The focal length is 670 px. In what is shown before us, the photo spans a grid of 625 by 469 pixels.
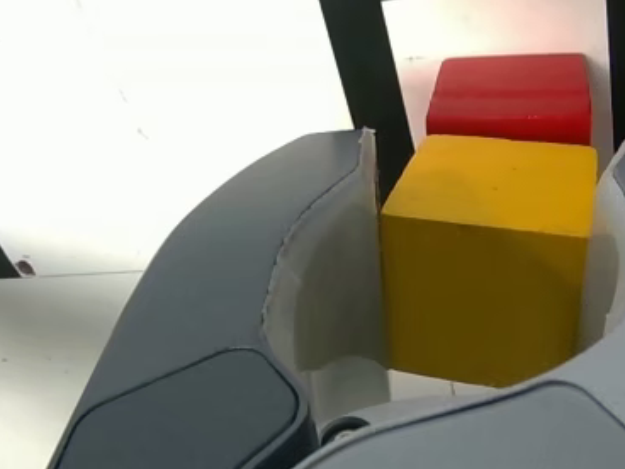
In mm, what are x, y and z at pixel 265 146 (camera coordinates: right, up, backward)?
(-16, 30, -228)

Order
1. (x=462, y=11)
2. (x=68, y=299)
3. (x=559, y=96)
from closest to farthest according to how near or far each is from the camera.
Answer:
(x=559, y=96), (x=462, y=11), (x=68, y=299)

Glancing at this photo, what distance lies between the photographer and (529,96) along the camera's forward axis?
0.516 ft

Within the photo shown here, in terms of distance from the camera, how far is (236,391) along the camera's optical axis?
73 mm

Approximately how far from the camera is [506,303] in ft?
0.39

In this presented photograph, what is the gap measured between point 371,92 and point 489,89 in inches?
1.91

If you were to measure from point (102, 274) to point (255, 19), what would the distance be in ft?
0.46

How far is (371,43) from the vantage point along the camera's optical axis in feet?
0.64

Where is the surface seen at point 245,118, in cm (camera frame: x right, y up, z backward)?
(-2.2, 3.9, -22.3)

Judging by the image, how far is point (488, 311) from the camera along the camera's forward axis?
0.12m

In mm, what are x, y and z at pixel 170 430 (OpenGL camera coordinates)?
(-14, -20, -70)

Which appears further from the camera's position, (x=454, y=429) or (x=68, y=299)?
(x=68, y=299)

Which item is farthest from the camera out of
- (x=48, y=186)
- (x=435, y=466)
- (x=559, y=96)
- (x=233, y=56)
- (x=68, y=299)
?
(x=68, y=299)

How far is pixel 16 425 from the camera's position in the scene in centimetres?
38.6

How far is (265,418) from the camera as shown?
2.74 inches

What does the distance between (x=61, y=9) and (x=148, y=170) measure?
6.2 cm

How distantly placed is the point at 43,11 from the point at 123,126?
0.148 ft

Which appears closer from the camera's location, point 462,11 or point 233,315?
point 233,315

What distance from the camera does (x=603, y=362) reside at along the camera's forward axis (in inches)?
2.50

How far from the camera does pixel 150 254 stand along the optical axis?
275 mm

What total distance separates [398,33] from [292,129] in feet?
0.16

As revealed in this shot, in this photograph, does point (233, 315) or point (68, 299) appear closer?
point (233, 315)

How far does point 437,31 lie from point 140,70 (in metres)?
0.10
